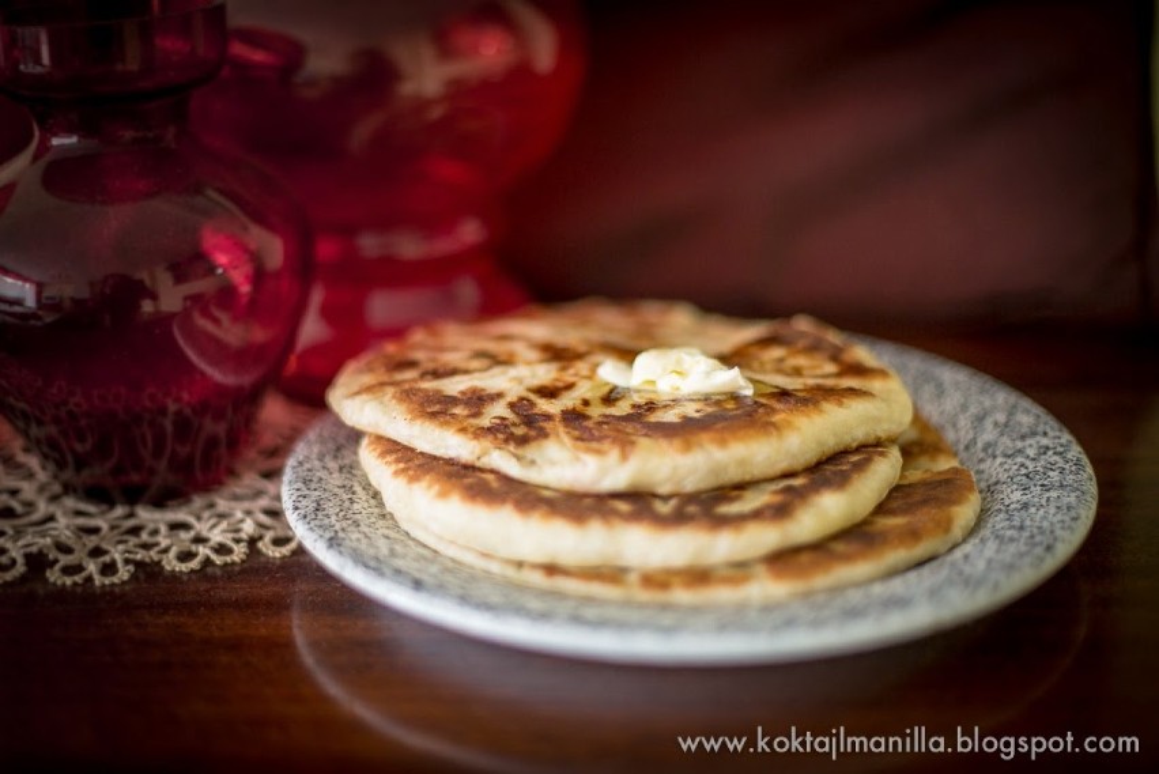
**distance camera the speckled ceramic plate**
51.2 centimeters.

**How far into the scene is the top flatbread layer at 608,426, counting from the camera?**
59.5 centimeters.

**How far does the camera sit from the golden brown flatbread at 792,569?**
54.9 centimeters.

